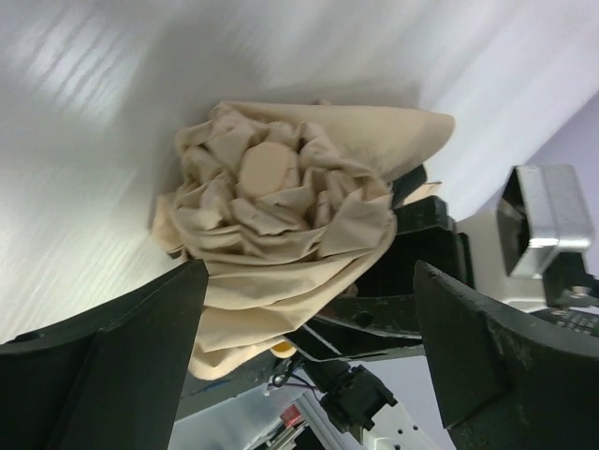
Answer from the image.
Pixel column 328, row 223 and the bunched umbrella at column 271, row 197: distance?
26mm.
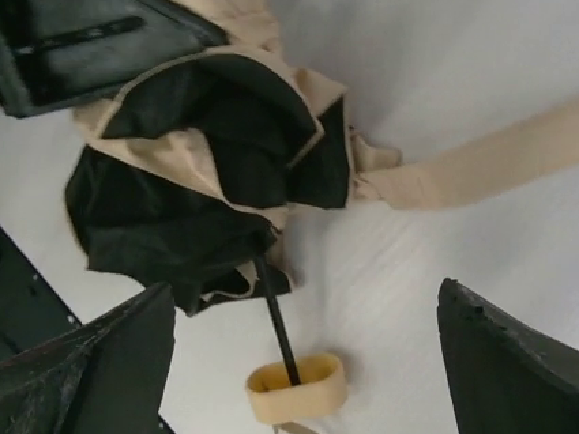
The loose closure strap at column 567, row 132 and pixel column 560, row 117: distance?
8mm.
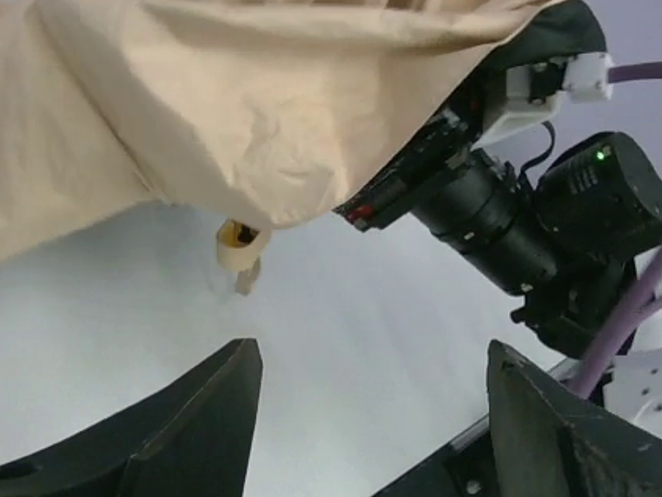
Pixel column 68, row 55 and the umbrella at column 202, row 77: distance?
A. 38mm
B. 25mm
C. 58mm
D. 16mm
C
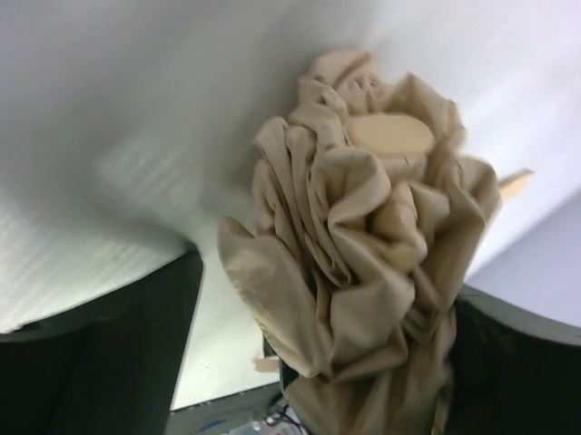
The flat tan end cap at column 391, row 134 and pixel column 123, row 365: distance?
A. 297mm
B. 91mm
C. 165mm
B
